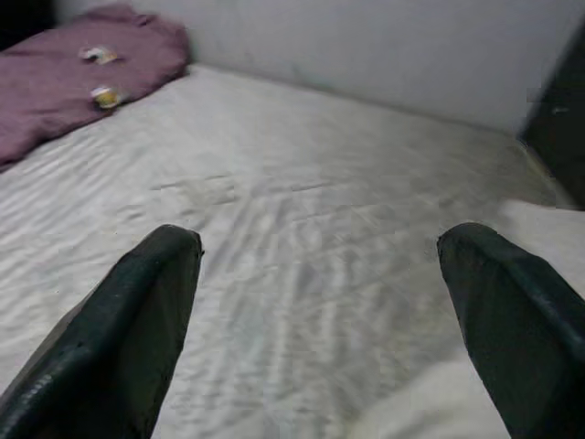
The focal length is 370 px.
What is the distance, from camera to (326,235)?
0.695 meters

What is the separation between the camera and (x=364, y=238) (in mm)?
705

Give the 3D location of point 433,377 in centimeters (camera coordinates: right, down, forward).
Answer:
(14.6, 16.6, 38.4)

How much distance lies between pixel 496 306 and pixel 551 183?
3.794 ft

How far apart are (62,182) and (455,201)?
832 mm

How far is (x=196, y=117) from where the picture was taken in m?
1.018

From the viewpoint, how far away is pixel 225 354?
47.0 cm

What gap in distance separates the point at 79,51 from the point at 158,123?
46.7 centimetres

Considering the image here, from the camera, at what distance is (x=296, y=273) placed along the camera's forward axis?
604 millimetres

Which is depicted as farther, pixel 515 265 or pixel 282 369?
pixel 282 369

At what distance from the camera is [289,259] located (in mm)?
627

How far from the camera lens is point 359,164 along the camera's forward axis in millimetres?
941

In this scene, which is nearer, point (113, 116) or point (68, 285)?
point (68, 285)

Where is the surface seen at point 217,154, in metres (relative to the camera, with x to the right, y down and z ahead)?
(-0.176, -0.145, 0.874)

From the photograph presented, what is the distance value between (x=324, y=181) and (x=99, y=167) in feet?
1.556

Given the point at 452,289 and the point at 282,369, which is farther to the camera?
the point at 282,369

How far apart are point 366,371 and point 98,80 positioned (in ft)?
3.363

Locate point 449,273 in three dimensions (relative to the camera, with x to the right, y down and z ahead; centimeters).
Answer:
(4.2, 1.5, 10.0)

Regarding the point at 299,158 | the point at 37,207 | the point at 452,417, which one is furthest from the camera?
the point at 299,158

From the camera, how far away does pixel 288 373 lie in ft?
1.522

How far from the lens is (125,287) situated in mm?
64

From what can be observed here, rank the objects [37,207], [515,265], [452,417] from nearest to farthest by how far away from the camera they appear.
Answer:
[515,265]
[452,417]
[37,207]

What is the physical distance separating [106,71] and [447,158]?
102.1 cm
